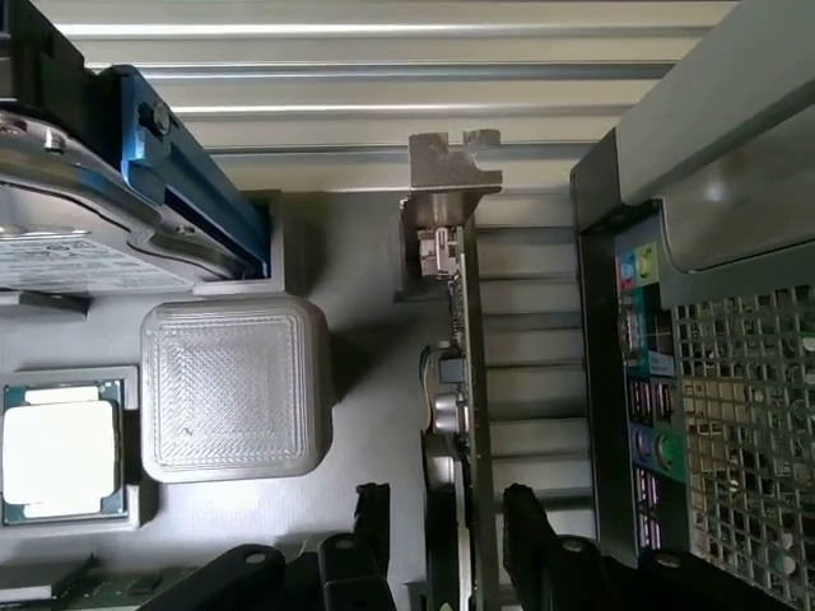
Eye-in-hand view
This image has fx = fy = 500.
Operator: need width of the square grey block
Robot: 0.029 metres wide.
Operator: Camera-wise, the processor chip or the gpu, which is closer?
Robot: The gpu is nearer the lens.
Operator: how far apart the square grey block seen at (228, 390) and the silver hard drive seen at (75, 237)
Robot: I get 0.072 metres.
